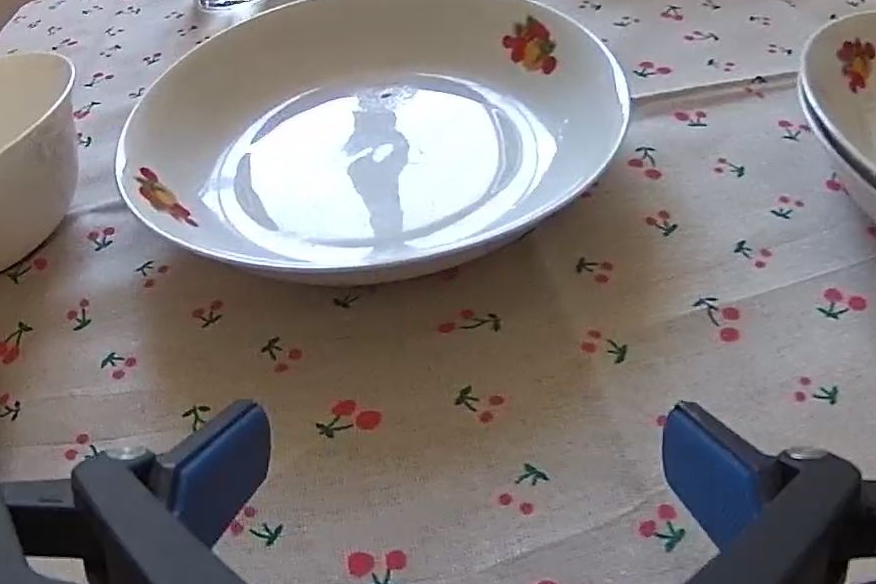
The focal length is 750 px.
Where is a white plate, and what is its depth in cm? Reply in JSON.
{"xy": [388, 131], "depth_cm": 29.2}
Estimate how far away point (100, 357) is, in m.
0.212
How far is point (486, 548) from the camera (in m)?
0.160
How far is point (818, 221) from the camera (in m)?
0.238
